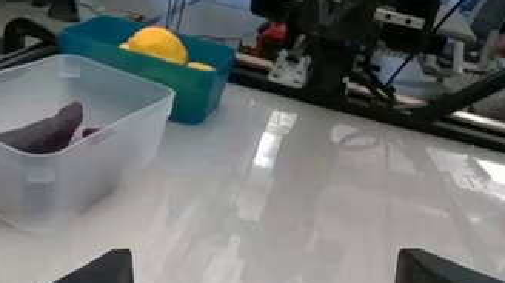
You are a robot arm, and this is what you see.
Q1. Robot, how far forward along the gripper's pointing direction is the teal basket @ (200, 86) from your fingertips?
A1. 17.5 inches

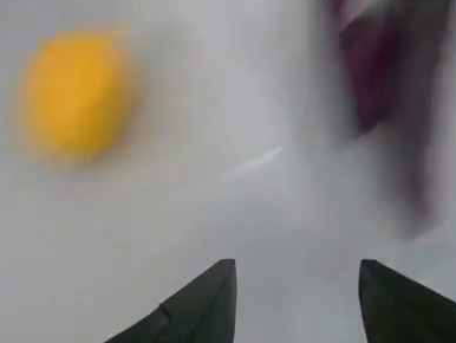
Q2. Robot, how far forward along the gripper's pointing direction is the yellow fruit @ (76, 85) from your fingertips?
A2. 3.6 inches

